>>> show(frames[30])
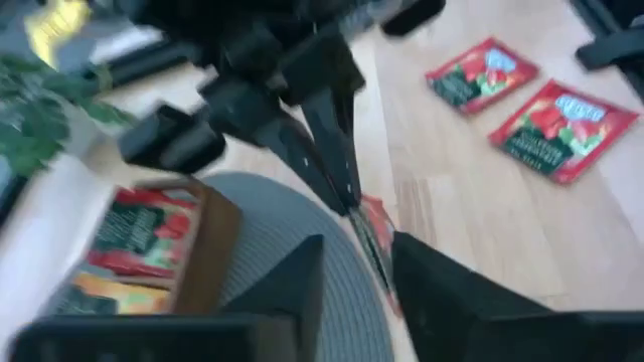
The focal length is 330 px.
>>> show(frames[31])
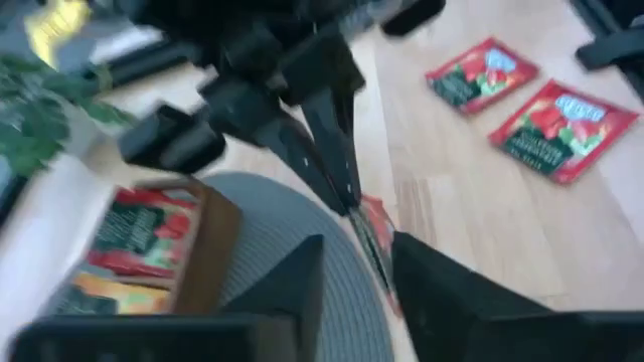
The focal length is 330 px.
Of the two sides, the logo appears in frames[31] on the right.
